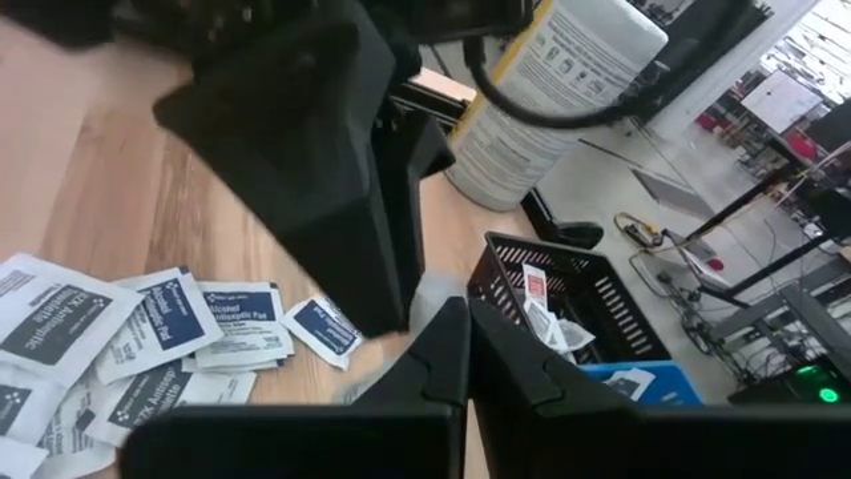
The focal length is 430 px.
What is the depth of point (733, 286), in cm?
290.0
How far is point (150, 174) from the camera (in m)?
0.263
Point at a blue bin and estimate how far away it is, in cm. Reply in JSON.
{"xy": [669, 391], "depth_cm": 32.9}
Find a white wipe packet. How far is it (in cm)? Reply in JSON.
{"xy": [317, 323], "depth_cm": 25.5}
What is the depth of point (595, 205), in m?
3.098
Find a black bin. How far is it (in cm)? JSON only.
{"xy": [589, 300], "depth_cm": 40.3}
